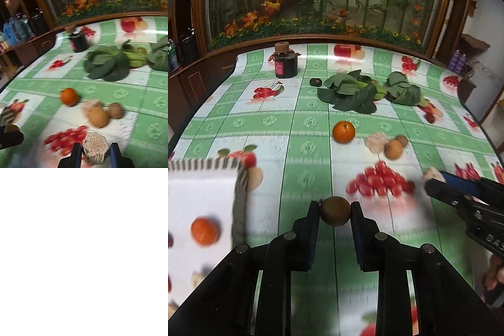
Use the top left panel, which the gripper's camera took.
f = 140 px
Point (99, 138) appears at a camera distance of 11 centimetres.
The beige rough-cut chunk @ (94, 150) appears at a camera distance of 10 centimetres.
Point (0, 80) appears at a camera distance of 342 centimetres.
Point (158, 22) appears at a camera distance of 34 centimetres.
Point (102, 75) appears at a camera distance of 27 centimetres.
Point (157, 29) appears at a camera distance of 35 centimetres.
